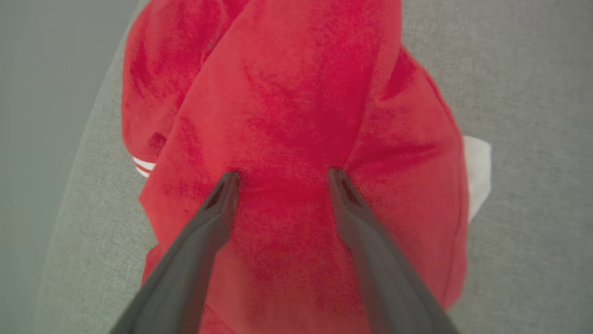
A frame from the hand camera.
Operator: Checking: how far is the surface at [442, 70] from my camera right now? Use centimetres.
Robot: I'd say 15.3 centimetres.
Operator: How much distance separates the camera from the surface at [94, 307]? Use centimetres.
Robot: Around 16.0 centimetres.
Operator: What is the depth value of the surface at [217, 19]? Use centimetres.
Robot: 14.2 centimetres from the camera.
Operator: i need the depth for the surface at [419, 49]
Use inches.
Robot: Maybe 6.2 inches.
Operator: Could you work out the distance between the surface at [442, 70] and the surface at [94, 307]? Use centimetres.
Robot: Roughly 30.6 centimetres.
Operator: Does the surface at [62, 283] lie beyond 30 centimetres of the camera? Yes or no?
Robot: no
